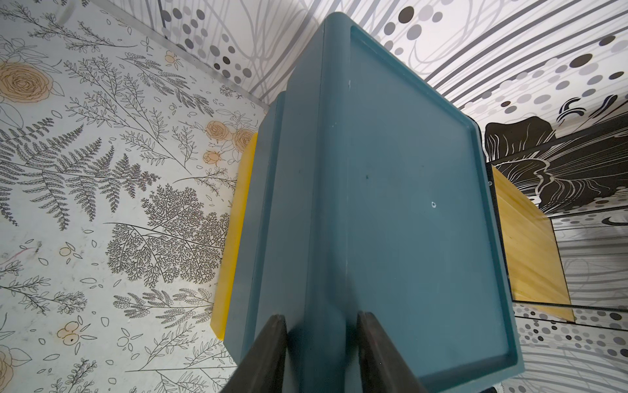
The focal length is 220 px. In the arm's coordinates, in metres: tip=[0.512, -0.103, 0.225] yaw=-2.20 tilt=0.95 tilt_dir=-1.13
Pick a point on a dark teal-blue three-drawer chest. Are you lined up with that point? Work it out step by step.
Dark teal-blue three-drawer chest: at (408, 204)
Where the gripper would land if lowered vertically: (318, 322)
Gap right in the image: about 0.065 m
Gap up in the image: about 0.058 m
Image right, in the arm's axes = (cos(yaw), sin(yaw)) = (cos(-2.20), sin(-2.20)) = (-0.589, -0.808)
Image up, in the arm's axes = (-sin(yaw), cos(yaw)) = (0.808, -0.589)
Move = gap right * image right + gap up * image up = 0.065 * (-0.589, -0.808) + 0.058 * (0.808, -0.589) = (0.009, -0.087) m
Goal = tip + move = (0.512, -0.103) + (0.009, -0.087) = (0.521, -0.190) m
Length of the move = sqrt(0.009^2 + (-0.087)^2) = 0.087 m
Lined up (within 0.02 m)? 0.087 >= 0.02, so no
